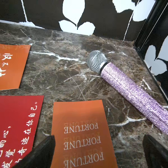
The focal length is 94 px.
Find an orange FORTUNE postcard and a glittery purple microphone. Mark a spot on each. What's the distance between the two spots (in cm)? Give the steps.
Orange FORTUNE postcard: at (80, 130), depth ≈ 16.9 cm
Glittery purple microphone: at (131, 90), depth ≈ 21.2 cm
Difference in the image plane ≈ 12.6 cm
Depth difference = 21.2 − 16.9 = 4.3 cm
Total distance = √(difference in the image plane² + depth difference²) = √(12.6² + 4.3²) = 13.3 cm
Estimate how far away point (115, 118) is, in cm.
19.9
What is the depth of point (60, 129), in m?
0.163
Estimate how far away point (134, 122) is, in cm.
20.3
